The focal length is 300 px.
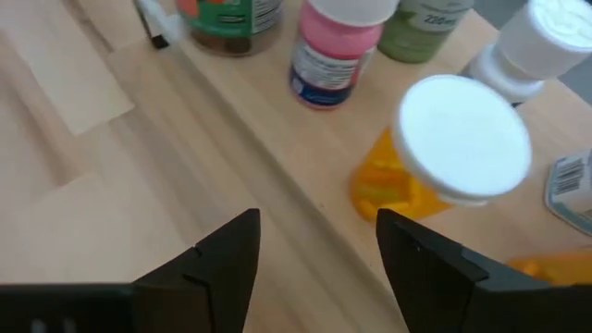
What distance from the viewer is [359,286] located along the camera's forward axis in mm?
181

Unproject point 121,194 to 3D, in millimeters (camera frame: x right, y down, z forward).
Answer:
(-107, 16, 183)

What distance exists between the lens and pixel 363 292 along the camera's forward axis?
179mm

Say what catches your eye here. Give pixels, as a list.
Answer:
- orange bottle (399, 189)

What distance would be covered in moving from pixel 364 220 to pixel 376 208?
1.4 cm

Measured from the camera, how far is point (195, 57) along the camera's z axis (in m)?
0.176

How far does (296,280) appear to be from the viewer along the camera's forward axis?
177mm

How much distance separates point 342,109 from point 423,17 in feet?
0.212

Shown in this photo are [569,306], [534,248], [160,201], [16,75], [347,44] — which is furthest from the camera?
[16,75]

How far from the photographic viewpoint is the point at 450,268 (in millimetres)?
65

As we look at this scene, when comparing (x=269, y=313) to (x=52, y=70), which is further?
(x=52, y=70)

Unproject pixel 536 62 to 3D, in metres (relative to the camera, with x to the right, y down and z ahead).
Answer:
(0.106, -0.046, 0.129)

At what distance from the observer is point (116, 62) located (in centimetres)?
22.0

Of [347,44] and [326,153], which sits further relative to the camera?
[326,153]

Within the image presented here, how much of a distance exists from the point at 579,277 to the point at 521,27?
108 mm

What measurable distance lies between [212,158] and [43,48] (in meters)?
0.154

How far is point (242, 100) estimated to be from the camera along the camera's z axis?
169 millimetres

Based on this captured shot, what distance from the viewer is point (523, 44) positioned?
0.129 metres
